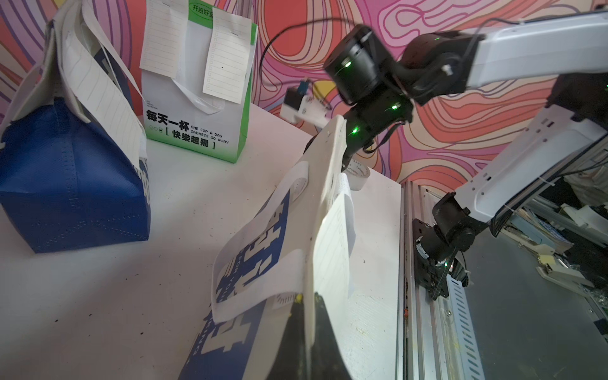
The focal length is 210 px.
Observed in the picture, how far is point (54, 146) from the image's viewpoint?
0.212m

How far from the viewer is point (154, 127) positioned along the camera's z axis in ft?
1.520

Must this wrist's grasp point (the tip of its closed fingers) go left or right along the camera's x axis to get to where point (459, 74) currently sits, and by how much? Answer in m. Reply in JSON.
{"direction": "right", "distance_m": 0.191}

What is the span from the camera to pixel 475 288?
488 millimetres

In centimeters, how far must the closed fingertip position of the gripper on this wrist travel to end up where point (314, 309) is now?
1.7

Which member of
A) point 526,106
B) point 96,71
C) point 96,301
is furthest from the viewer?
point 526,106

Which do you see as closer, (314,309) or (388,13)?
(314,309)

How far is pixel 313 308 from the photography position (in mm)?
82

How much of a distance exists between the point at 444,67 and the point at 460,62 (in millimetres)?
21

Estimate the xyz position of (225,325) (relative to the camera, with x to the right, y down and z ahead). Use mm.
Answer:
(-64, 104, 171)

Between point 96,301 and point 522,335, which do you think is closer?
point 96,301

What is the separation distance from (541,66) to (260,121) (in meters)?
0.633

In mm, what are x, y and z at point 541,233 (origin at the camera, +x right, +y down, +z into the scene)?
(756, 141, 678)

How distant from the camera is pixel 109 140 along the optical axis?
0.211 meters

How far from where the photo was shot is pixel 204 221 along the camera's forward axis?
1.258ft

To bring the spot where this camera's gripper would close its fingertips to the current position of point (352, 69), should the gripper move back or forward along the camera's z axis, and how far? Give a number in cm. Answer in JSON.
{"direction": "forward", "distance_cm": 17.8}

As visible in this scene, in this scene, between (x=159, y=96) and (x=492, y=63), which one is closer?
(x=492, y=63)

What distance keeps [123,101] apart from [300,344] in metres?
0.309

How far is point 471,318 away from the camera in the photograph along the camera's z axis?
0.423 metres

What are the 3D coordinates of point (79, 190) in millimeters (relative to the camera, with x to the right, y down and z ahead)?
(-243, 4, 228)

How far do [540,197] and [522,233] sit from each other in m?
0.547

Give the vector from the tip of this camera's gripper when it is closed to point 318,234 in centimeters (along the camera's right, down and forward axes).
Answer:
(0.6, -3.0, 0.3)

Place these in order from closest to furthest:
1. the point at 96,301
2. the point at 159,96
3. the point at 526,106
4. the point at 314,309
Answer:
the point at 314,309, the point at 96,301, the point at 159,96, the point at 526,106

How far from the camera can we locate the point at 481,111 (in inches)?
23.38

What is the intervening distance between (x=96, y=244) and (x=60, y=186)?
11.1 centimetres

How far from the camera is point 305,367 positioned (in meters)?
0.061

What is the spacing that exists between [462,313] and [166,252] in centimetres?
55.7
